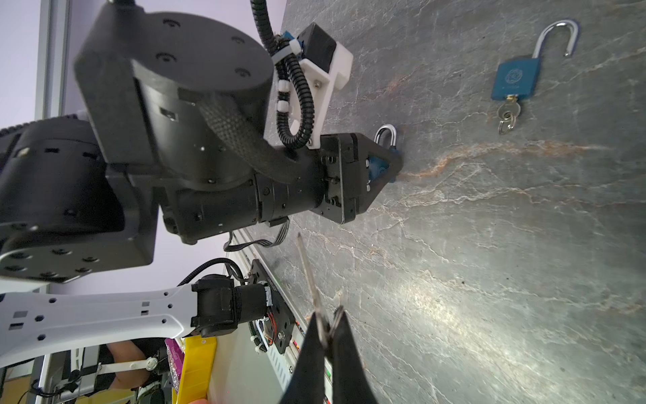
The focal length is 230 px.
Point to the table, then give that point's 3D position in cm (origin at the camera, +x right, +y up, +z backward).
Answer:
(490,251), at (12.9, -4.3, -18.0)

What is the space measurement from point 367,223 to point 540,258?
0.519 feet

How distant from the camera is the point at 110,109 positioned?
83 millimetres

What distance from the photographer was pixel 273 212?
0.552 feet

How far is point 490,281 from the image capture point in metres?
0.178

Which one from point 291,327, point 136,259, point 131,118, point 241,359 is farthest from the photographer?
point 241,359

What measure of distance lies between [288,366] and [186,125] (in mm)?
421

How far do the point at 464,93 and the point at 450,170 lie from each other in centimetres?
6.7

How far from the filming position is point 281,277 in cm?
43.6

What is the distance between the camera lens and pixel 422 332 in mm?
214

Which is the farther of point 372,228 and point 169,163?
point 372,228

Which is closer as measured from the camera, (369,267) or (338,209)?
(338,209)

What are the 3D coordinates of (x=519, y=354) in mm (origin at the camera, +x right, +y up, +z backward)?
(136, -106, -160)

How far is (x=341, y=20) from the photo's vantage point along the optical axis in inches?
14.42

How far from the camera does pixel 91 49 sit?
7.3 centimetres

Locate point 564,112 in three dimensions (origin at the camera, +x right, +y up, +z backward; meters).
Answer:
(0.162, 0.052, -0.154)

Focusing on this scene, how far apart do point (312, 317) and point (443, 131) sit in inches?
7.96

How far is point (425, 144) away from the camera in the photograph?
0.758 feet

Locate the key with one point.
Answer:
[310,276]
